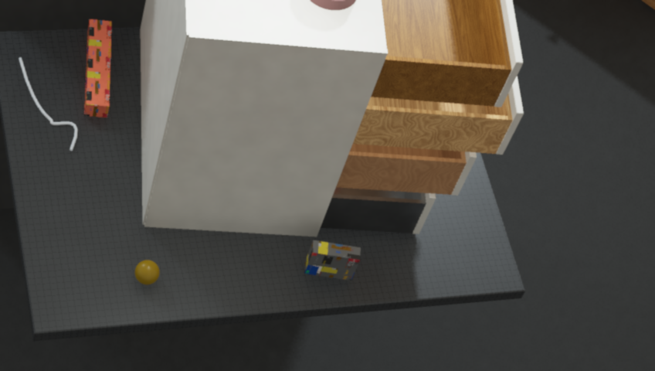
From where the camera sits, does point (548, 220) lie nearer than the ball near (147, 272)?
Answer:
no
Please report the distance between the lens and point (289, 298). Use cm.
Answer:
305 cm
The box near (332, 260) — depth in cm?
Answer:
305 cm
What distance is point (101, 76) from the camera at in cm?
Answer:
320 cm
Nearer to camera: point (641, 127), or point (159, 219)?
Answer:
point (159, 219)
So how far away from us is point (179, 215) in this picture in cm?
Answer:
305 cm
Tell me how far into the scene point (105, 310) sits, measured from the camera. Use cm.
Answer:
296 cm
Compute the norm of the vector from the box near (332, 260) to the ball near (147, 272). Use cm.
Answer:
33 cm
